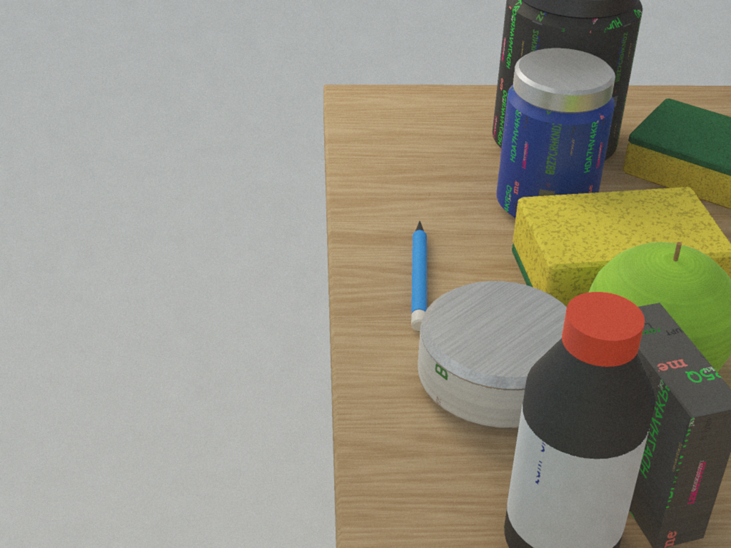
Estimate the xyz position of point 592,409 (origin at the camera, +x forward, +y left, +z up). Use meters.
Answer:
(0.432, -0.088, -0.053)

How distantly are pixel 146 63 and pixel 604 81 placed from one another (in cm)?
220.1

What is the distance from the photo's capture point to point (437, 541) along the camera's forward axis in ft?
1.650

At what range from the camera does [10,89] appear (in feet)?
8.498

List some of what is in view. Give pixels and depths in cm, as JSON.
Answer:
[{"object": "jar", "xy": [555, 126], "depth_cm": 65.5}, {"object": "pen", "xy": [419, 277], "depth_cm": 64.6}]

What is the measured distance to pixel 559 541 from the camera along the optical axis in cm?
47.3

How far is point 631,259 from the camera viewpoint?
56.5 cm

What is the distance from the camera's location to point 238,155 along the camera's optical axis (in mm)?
2382

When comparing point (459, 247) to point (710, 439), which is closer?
point (710, 439)

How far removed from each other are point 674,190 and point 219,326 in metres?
1.337

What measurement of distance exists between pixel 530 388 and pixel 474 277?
0.215 meters

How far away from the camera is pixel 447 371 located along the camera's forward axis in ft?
1.804

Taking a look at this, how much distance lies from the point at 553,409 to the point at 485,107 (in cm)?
43.0

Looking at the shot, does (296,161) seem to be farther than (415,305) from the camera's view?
Yes

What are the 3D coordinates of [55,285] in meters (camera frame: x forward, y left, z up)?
(2.007, 0.558, -0.020)

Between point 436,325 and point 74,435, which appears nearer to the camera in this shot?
point 436,325

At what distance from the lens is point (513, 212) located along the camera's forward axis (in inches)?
27.69

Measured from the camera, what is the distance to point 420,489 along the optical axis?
0.528 m
